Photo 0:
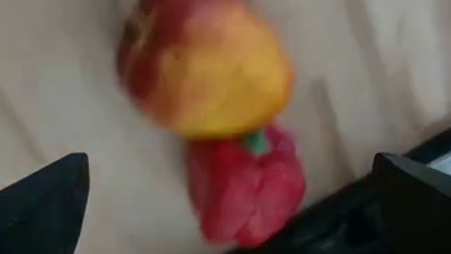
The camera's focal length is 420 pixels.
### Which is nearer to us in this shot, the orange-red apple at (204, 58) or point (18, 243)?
point (18, 243)

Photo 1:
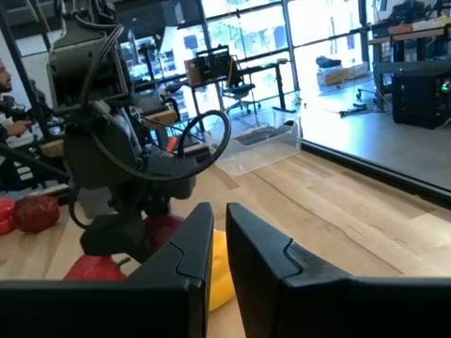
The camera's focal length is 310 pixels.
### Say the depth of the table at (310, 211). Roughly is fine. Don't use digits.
forty-seven centimetres

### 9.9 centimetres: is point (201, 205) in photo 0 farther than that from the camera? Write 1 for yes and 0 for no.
1

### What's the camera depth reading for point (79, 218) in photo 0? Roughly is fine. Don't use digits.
ten centimetres

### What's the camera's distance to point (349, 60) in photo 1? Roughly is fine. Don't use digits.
four hundred twelve centimetres

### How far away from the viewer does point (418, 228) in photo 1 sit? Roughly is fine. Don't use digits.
thirty-nine centimetres

